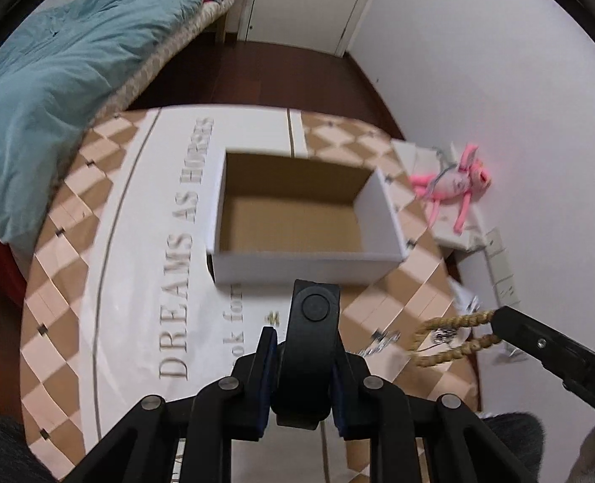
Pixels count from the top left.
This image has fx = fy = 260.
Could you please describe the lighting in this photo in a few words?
Soft, fairly even indoor light
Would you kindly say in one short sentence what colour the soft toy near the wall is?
The soft toy is pink.
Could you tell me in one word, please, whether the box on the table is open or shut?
Open
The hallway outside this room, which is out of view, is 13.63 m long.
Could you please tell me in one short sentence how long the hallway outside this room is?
The hallway is 13.63 m long.
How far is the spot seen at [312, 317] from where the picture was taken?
9.1cm.
